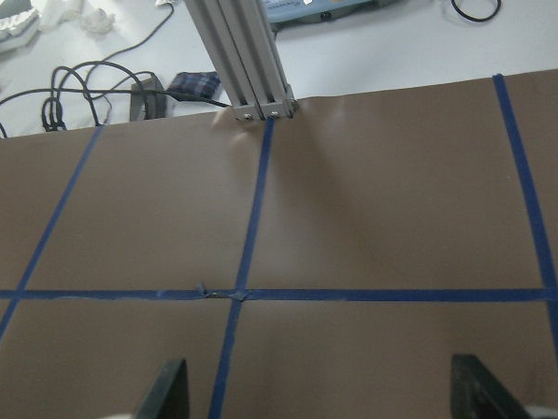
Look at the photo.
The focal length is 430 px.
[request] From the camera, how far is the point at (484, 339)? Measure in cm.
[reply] Around 30.9 cm
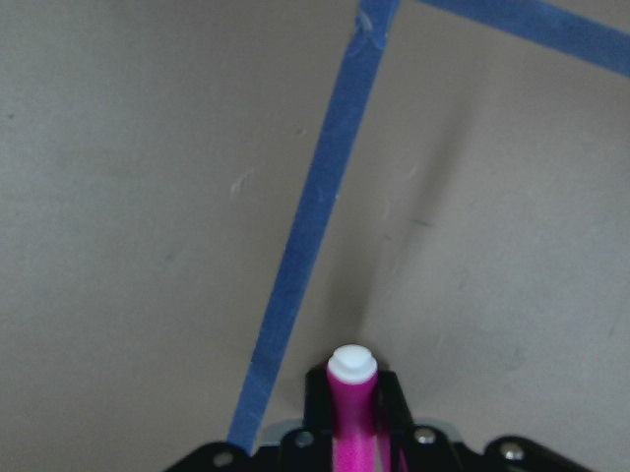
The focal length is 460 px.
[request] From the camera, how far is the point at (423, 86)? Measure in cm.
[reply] Around 12.5 cm
